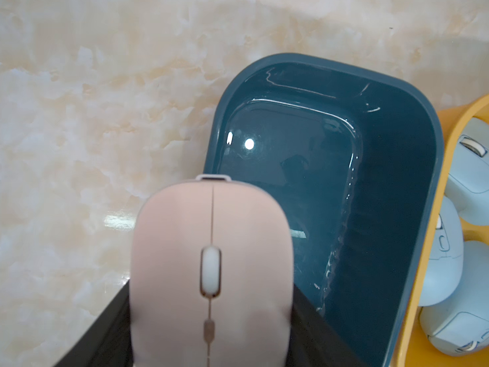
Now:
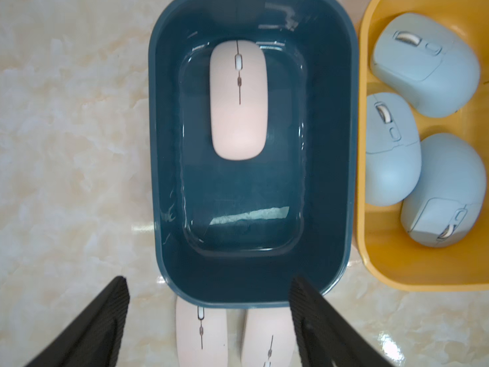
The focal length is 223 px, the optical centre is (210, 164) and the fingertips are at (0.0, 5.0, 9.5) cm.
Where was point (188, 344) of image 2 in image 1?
out of view
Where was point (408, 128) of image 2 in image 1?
[456, 239]
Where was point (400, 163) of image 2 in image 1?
[442, 273]
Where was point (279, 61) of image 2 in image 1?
[335, 135]
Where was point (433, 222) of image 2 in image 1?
[457, 334]
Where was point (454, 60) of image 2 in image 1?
out of view
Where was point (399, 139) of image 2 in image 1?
[447, 249]
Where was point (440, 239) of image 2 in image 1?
[459, 350]
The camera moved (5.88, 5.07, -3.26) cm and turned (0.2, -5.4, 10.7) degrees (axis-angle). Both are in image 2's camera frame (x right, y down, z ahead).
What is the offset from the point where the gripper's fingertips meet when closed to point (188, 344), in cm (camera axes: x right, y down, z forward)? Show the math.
Same point in image 1: out of view, so can't triangulate
Estimated depth ≈ 23.4 cm
Right of the camera ≈ -2.3 cm
Down from the camera ≈ 17.8 cm
From the fingertips = (right, down, depth) − fingertips = (-2.3, 17.8, 23.4) − (0.0, 5.0, 9.5) = (-2.3, 12.8, 13.9) cm
Would closing now pinch that exact spot? no
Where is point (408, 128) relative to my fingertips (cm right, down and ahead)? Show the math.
Same point in image 1: (456, 239)
Lens distortion: small
Corrected for the turn = (456, 239) rotated by (-0.2, 5.4, -10.7) degrees = (520, 194)
Disparity in x = 520 − 408 = 112 px
Pixels from centre = 520 − 210 = 310 px
Depth = (focal length × move right − pixels from centre × move ahead) / disparity = (223 × 5.88 − 310 × (-3.26)) / 112 = (1311.24 − (-1010.6)) / 112 = 2321.84 / 112 = 20.7 cm
Right of the camera ≈ 18.4 cm
Down from the camera ≈ -3.1 cm
From the fingertips = (right, down, depth) − fingertips = (18.4, -3.1, 20.7) − (0.0, 5.0, 9.5) = (18.4, -8.1, 11.2) cm
Would closing now pinch that exact spot? no
